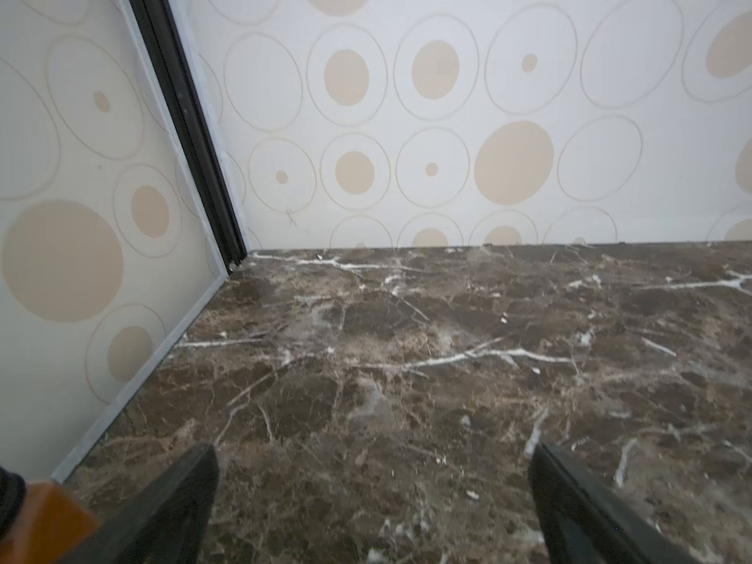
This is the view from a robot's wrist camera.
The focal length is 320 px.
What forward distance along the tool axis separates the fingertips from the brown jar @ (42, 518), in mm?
16 mm
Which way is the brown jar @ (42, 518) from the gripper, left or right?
left
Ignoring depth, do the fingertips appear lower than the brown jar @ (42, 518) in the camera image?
no
